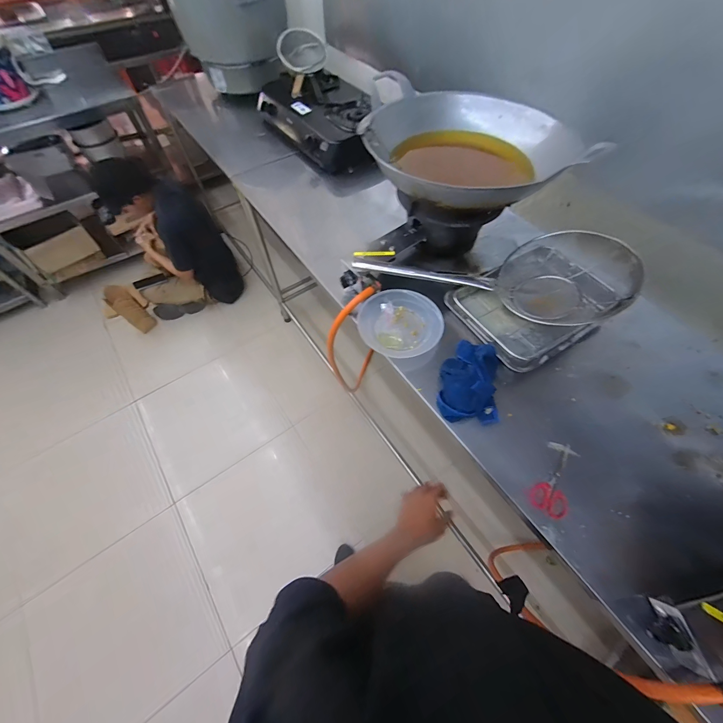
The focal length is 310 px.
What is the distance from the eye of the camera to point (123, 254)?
85.09 inches

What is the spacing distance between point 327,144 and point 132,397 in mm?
1896

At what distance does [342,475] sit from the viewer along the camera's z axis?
1624mm

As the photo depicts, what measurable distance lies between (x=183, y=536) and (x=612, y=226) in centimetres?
219.8

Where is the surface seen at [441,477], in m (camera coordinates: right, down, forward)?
(0.383, 0.556, 1.491)

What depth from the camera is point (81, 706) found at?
4.006 feet

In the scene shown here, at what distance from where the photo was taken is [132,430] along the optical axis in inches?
64.51

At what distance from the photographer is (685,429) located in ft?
2.240

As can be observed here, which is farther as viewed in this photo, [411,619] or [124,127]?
[124,127]

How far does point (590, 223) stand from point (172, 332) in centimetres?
229.7

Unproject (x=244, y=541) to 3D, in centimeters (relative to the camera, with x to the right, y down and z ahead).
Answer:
(-59.7, 91.9, 159.4)

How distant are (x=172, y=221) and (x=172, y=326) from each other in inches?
25.99

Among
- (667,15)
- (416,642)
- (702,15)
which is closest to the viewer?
(416,642)

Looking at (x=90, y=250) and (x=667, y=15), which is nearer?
(x=667, y=15)

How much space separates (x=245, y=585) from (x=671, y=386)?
1829 mm

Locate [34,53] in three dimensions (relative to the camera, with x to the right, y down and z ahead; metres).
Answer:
(-1.636, -1.542, 1.557)

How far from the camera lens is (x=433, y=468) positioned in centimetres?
149.6

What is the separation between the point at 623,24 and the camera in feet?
2.446

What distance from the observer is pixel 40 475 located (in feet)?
4.914

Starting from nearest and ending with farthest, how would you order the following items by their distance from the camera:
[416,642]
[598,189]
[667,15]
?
[416,642] < [667,15] < [598,189]

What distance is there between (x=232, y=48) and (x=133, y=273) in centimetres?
163.2

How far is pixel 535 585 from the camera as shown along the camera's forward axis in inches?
49.43

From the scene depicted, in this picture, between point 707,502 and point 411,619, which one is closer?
point 411,619
